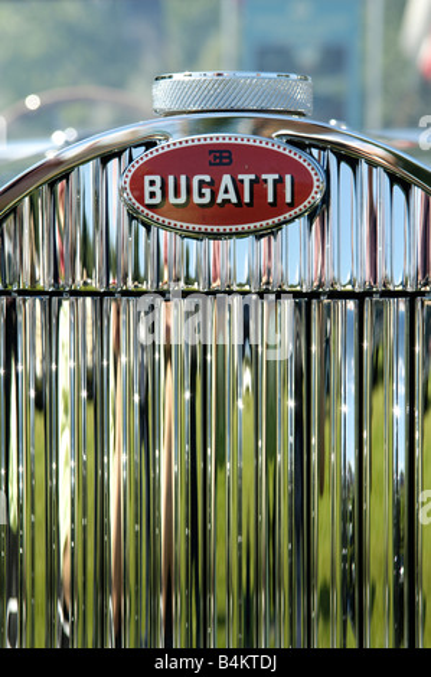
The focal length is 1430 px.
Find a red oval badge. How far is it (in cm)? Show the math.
Location: (222, 185)
Edges: (121, 187), (323, 182)
Apparent size = sqrt((323 - 121)**2 + (187 - 182)**2) = 202 px
Actual size ~ 8.6 cm
Depth = focal length * actual size / apparent size = 1430 * 8.6 / 202 = 60.9 cm
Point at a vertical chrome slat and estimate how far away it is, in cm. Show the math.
Location: (387, 473)
Edges: (387, 300), (387, 646)
Apparent size = 646 - 300 = 346 px
Actual size ~ 15.3 cm
Depth = focal length * actual size / apparent size = 1430 * 15.3 / 346 = 63.2 cm
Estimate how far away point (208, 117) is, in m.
0.613
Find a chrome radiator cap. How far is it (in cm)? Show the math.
Location: (232, 92)
Edges: (153, 92), (312, 92)
Apparent size = 312 - 153 = 159 px
Actual size ~ 6.9 cm
Depth = focal length * actual size / apparent size = 1430 * 6.9 / 159 = 62.1 cm
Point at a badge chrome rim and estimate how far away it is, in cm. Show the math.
Location: (216, 226)
Edges: (120, 193), (325, 183)
Apparent size = sqrt((325 - 120)**2 + (193 - 183)**2) = 205 px
Actual size ~ 8.8 cm
Depth = focal length * actual size / apparent size = 1430 * 8.8 / 205 = 61.4 cm
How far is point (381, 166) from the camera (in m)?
0.612
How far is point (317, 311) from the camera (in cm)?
62.2
